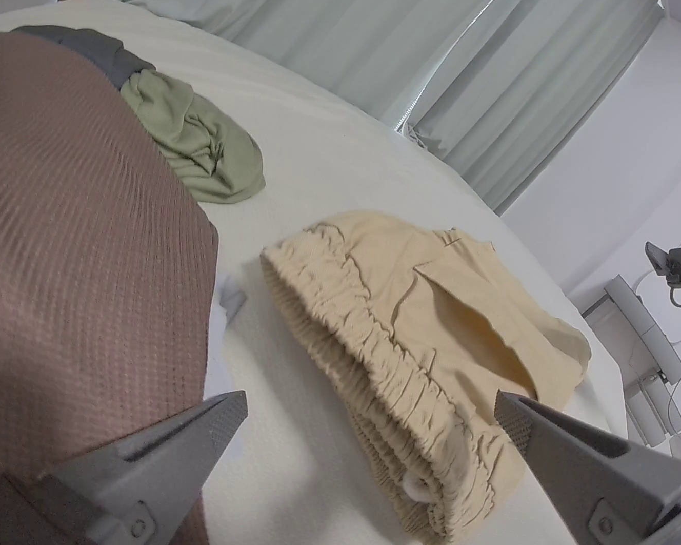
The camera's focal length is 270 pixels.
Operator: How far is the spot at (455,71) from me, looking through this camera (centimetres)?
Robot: 104.4 centimetres
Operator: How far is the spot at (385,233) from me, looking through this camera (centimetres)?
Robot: 13.7 centimetres
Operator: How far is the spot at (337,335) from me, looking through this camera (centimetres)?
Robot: 8.5 centimetres
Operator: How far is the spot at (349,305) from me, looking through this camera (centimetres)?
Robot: 9.7 centimetres
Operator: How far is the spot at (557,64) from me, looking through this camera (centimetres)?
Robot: 102.1 centimetres
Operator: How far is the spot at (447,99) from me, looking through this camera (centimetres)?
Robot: 118.5 centimetres
